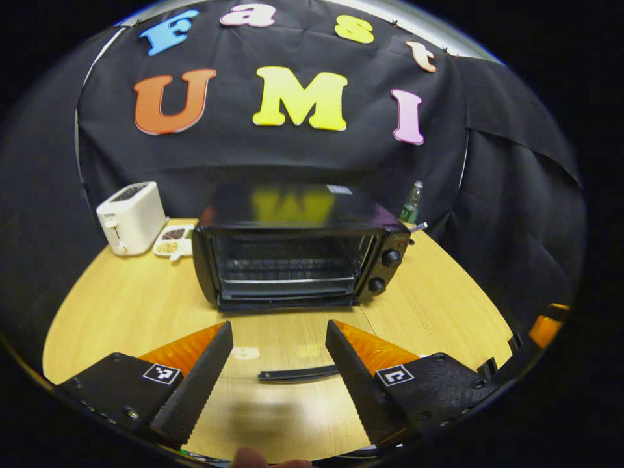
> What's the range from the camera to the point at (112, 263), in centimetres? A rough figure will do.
33
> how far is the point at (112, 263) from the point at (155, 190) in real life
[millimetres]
261
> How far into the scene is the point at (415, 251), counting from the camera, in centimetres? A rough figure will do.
58
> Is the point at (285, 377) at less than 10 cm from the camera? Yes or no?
No
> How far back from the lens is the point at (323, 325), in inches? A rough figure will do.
13
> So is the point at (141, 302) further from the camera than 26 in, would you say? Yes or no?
No
